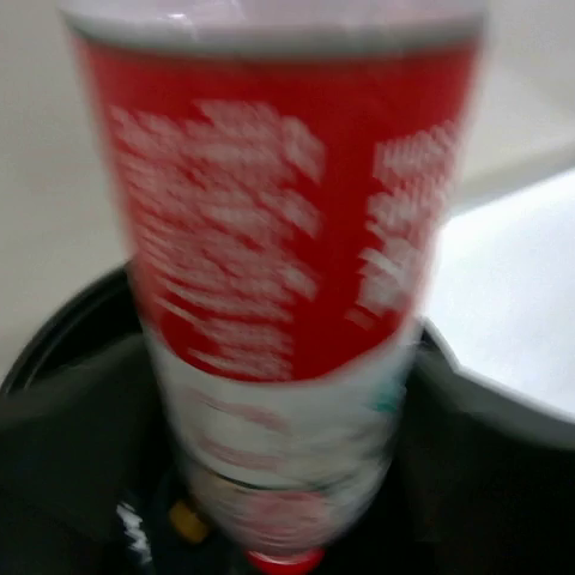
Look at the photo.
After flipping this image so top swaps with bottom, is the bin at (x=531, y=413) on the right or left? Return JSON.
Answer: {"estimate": "right"}
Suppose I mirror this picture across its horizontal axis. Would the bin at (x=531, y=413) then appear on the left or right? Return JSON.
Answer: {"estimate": "right"}
